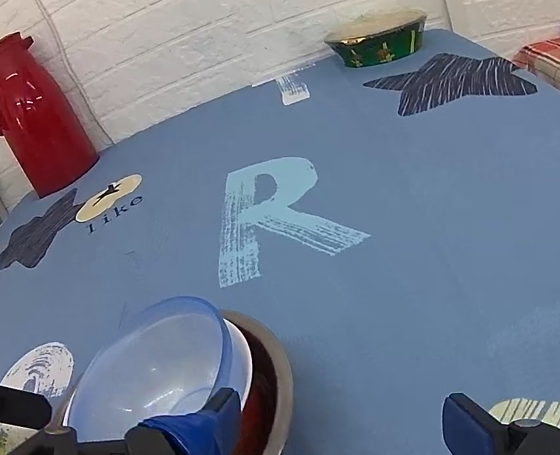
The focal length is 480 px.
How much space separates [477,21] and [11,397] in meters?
0.892

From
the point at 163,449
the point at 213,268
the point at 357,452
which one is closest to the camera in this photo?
the point at 163,449

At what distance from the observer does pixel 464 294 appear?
0.264 m

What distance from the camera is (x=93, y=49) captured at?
31.87 inches

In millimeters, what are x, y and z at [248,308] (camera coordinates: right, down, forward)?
(-21, 54, 328)

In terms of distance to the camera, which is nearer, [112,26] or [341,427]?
[341,427]

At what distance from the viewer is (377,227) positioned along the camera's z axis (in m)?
0.349

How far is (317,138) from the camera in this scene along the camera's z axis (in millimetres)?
522

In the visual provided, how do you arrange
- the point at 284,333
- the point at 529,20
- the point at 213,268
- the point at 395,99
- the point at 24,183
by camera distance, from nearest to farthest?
the point at 284,333
the point at 213,268
the point at 395,99
the point at 529,20
the point at 24,183

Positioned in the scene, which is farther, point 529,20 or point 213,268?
point 529,20

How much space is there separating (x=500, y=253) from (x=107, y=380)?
0.235m

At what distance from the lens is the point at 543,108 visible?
0.409 metres

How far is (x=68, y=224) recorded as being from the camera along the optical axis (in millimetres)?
624

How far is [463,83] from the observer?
52.2 centimetres

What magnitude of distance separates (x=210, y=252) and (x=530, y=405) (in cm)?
28.3

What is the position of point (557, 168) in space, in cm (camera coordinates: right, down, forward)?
(20.7, -4.9, 32.6)

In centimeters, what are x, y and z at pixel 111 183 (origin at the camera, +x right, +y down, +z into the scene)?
(-24.8, -6.8, 69.0)

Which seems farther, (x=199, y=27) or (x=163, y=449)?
(x=199, y=27)

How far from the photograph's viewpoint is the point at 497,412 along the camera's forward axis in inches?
7.72

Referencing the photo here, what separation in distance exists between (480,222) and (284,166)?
23.5 centimetres

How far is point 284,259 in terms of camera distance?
36.0 centimetres

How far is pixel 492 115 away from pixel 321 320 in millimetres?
278

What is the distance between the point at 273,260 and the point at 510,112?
0.269m
